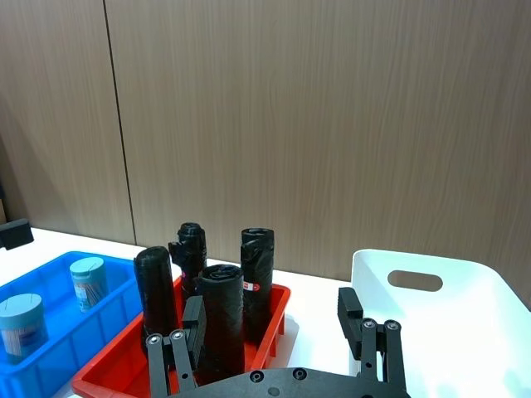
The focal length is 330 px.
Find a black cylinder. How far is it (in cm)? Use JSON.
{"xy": [257, 240], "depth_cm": 42.6}
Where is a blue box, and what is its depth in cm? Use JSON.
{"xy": [78, 333], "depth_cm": 40.1}
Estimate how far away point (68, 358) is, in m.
0.39
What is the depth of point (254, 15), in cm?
53.4
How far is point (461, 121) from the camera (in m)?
0.49
